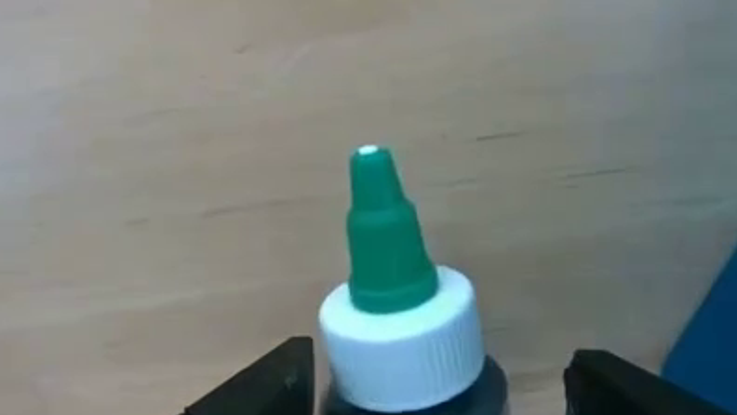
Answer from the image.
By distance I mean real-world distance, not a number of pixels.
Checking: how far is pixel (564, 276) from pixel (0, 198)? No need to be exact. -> 0.11 m
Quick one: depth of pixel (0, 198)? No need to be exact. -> 0.12 m
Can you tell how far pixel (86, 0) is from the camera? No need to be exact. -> 0.11 m
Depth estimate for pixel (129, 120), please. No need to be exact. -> 0.11 m
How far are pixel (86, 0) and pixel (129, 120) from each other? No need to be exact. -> 0.02 m
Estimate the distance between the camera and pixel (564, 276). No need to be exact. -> 0.12 m
